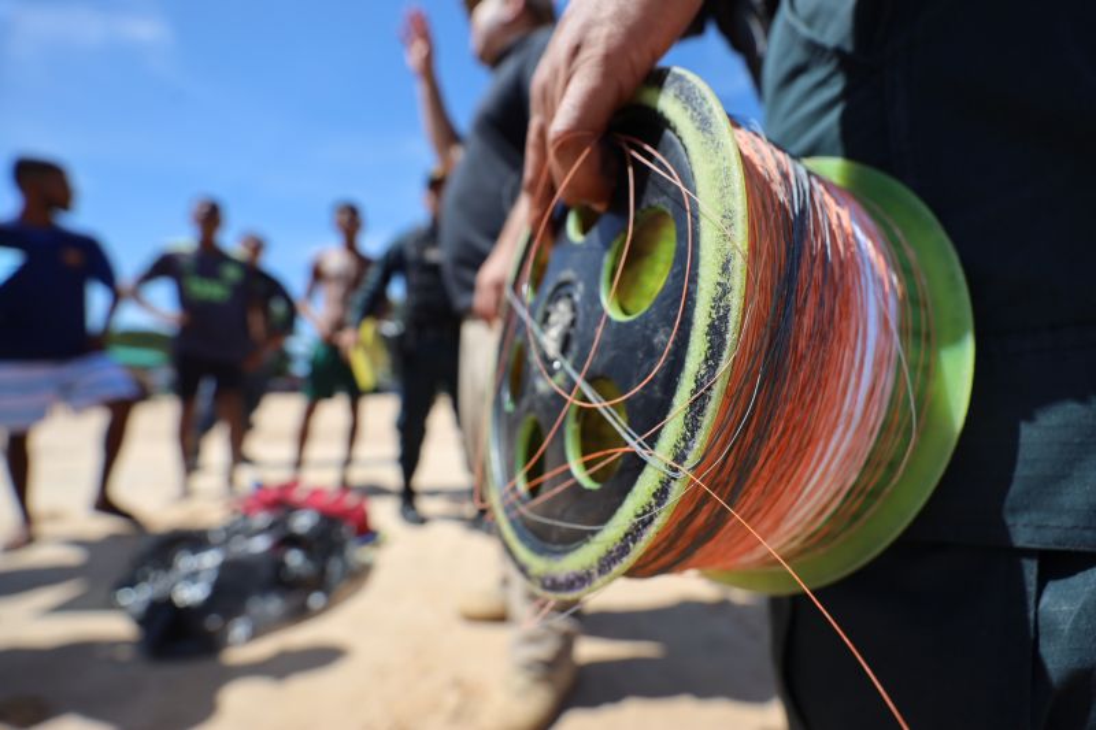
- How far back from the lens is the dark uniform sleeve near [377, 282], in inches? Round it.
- Approximately 134 inches.
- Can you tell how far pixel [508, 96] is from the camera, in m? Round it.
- Pixel [508, 96] sits about 1.67 meters away.
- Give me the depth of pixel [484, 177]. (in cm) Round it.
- Roughly 176 centimeters.
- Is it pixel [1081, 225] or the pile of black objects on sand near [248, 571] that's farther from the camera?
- The pile of black objects on sand near [248, 571] sits farther back.
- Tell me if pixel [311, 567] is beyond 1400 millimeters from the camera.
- Yep.
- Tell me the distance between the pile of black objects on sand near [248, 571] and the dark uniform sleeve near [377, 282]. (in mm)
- approx 1518 millimeters
